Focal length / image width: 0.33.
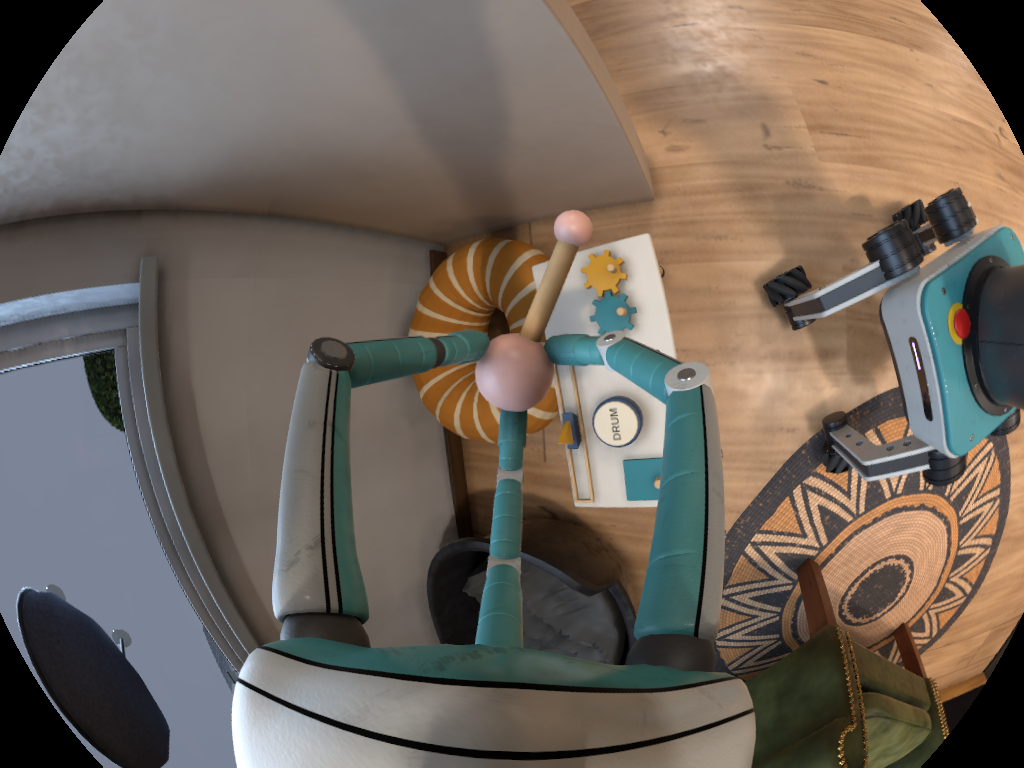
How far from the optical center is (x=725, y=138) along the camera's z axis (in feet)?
1.704

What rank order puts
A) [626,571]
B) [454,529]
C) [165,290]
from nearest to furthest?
[165,290]
[626,571]
[454,529]

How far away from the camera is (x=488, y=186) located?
0.575 metres

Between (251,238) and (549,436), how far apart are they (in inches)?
33.11

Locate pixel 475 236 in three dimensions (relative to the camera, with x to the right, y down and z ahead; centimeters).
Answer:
(-10.4, -42.2, 90.0)

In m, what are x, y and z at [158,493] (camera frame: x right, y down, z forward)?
(-0.754, 0.234, 0.407)

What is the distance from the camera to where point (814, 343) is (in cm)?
51.2

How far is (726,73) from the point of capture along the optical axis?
0.457m

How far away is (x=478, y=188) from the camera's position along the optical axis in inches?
22.85

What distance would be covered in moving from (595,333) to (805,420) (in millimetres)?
536

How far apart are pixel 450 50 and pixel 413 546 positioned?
1053 mm

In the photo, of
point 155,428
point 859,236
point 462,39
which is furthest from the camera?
point 859,236

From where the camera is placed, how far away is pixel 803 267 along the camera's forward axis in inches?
19.61

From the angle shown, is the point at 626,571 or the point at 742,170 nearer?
the point at 742,170

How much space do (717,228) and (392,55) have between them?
0.681 m

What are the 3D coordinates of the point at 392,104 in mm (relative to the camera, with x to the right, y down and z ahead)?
(-143, -335, 290)

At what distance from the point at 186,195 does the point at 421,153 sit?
16.37 inches

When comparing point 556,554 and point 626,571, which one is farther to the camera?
point 626,571

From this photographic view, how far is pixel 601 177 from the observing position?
1.783 ft

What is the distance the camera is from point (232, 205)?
0.404 m

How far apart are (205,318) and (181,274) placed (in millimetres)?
97

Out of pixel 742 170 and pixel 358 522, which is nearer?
pixel 742 170

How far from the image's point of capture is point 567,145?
1.410 ft
